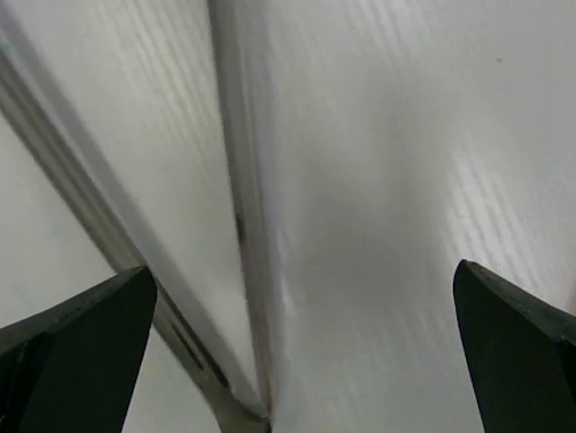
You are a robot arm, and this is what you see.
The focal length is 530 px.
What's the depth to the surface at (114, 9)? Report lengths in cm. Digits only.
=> 18.4
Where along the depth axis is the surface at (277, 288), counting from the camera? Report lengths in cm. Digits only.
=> 19.7
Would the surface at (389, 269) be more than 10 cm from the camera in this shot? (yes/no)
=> Yes.
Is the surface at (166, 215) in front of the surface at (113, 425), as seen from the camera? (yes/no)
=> No.
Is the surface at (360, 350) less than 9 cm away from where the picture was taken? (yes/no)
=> No.
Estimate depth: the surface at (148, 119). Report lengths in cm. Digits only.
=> 19.1
